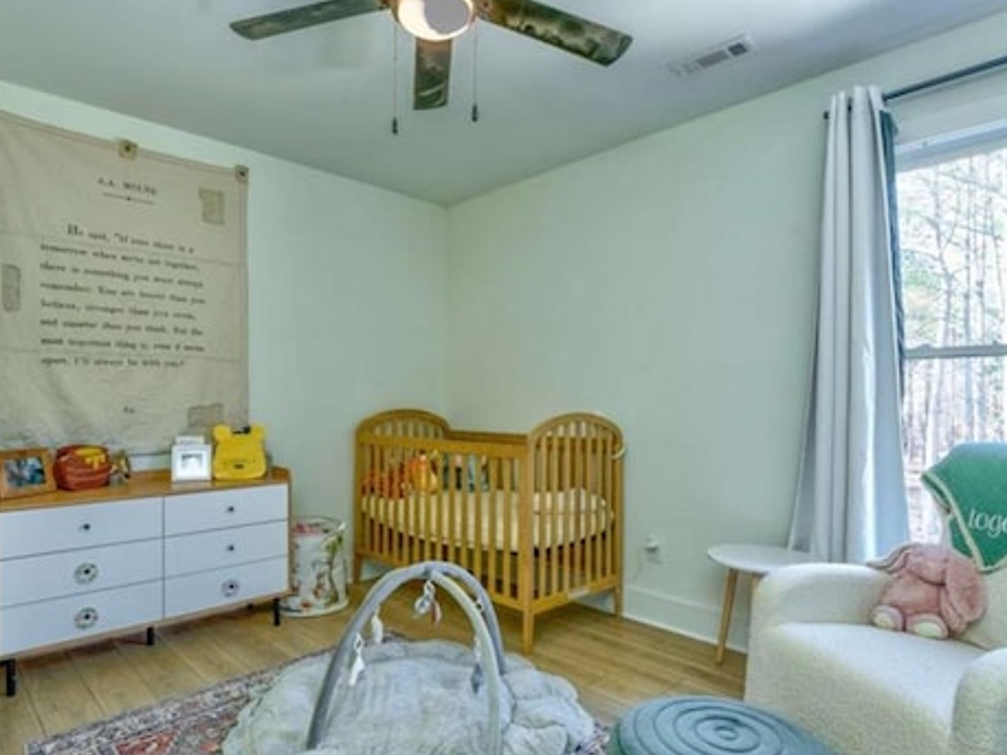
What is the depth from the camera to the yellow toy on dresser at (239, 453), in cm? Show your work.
Opposite edges: (226, 425), (226, 482)
Physical span across the line of sight: about 26.7 cm
Span in the image = 482 - 425 = 57 px
Focal length: about 610 px
Depth = focal length * physical span / span in the image = 610 * 26.7 / 57 = 285.7 cm
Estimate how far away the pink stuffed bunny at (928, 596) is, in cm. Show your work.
Opposite edges: (877, 600), (986, 600)
Physical span across the line of sight: about 30.4 cm
Span in the image = 986 - 877 = 109 px
Depth = focal length * physical span / span in the image = 610 * 30.4 / 109 = 170.1 cm
